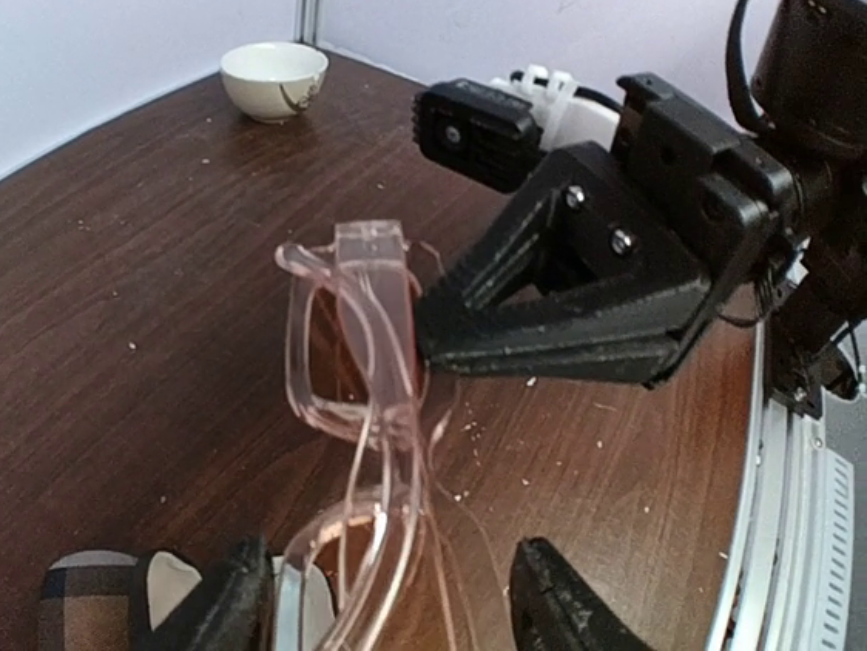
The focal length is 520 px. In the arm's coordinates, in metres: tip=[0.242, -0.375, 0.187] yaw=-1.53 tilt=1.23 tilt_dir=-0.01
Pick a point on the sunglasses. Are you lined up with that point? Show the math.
Sunglasses: pixel (381, 295)
Going straight down, the gripper lands: below the image
Offset right in the image ≈ -0.004 m
Offset up in the image ≈ 0.065 m
Image right, in the arm's axes = (cos(yaw), sin(yaw)) = (cos(-1.53), sin(-1.53)) = (0.041, -0.999)
Image up, in the arm's axes = (-sin(yaw), cos(yaw)) = (0.999, 0.041)
Move = offset right × image right + offset up × image up = -0.004 × (0.041, -0.999) + 0.065 × (0.999, 0.041) = (0.065, 0.007) m
Goal = tip + move = (0.242, -0.375) + (0.065, 0.007) = (0.307, -0.368) m
Distance to move = √(0.065² + 0.007²) = 0.065 m
Lined up (within 0.02 m)? 0.065 ≥ 0.02, so no
